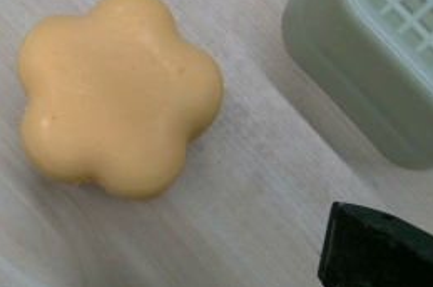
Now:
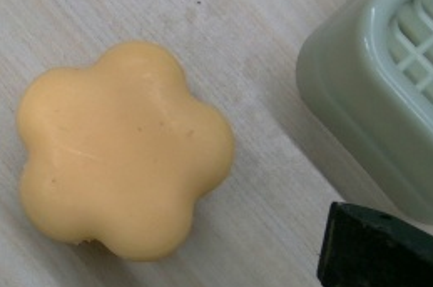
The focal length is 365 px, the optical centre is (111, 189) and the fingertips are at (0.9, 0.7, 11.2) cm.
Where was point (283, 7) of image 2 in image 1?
out of view
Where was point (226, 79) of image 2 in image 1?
[216, 36]
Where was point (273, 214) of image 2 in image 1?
[263, 162]
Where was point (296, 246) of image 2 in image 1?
[287, 192]
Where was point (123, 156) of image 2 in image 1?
[118, 93]
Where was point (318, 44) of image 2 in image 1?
out of view
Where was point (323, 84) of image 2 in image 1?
[308, 36]
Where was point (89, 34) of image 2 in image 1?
out of view
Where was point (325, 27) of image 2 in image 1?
out of view
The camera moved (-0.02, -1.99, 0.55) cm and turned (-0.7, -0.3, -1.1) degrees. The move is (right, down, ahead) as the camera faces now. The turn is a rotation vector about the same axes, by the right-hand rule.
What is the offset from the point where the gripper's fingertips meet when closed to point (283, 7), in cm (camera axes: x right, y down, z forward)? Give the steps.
Match in image 1: out of view, so can't triangulate
Depth by eye ≈ 13.3 cm
Right of the camera = (x − centre x) × depth ÷ focal length = (283 − 111) × 13.3 ÷ 365 = 6.3 cm
Down from the camera = (y − centre y) × depth ÷ focal length = (7 − 189) × 13.3 ÷ 365 = -6.6 cm
Offset = (right, down, depth) − fingertips = (6.3, -6.6, 13.3) − (0.9, 0.7, 11.2) = (5.4, -7.3, 2.1) cm
Would the fingertips close on that exact spot? no
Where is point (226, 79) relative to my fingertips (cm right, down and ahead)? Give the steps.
Match in image 1: (216, 36)
Lens distortion: small
Without the rotation = (216, 36) rotated by (0.7, 0.3, 1.1) degrees = (222, 33)
Parallax in y = 33 − 79 = -46 px
Pixels from centre = 33 − 189 = -156 px
Depth = (focal length × move down − pixels from centre × move ahead) ÷ parallax = (365 × (-1.99) − (-156) × 0.55) ÷ (-46) = (-726.35 − (-85.8)) ÷ (-46) = -640.55 ÷ (-46) = 13.9 cm
Right of the camera = (x − centre x) × depth ÷ focal length = (226 − 111) × 13.9 ÷ 365 = 4.4 cm
Down from the camera = (y − centre y) × depth ÷ focal length = (79 − 189) × 13.9 ÷ 365 = -4.2 cm
Offset = (right, down, depth) − fingertips = (4.4, -4.2, 13.9) − (0.9, 0.7, 11.2) = (3.5, -4.9, 2.7) cm
Would the fingertips close on that exact spot? no
